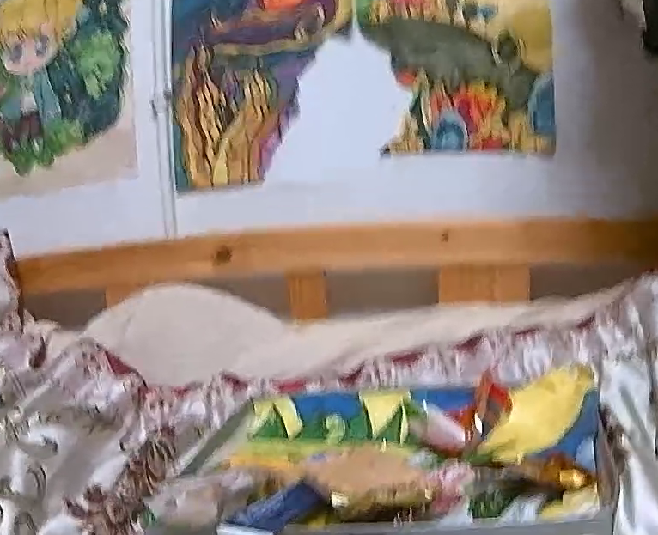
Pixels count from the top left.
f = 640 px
Is the spot at (499, 125) more in the foreground than the spot at (466, 432)? Format: JSON
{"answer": false}

Calculate the distance from the spot at (228, 33) to the spot at (499, 125). Use m. Format: JSON
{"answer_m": 0.392}

How far does the camera sit from the spot at (228, 33)? Use m. Format: JSON
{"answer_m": 0.858}

What is the distance between the spot at (312, 12) and the spot at (137, 23), measured point to point? Use m. Format: JSON
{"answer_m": 0.254}

How far back from the lens is the spot at (604, 200)? Use m. Format: JSON
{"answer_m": 0.833}

How far from the spot at (466, 432) is the spot at (101, 246)? Use m. Format: JSON
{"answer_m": 0.578}

Find the distance between the spot at (137, 23) and the camera. Use m. Format: JSON
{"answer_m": 0.867}

Work out how far the spot at (312, 12) is from the camera's viewpoint. Use m. Format: JSON
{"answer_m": 0.842}

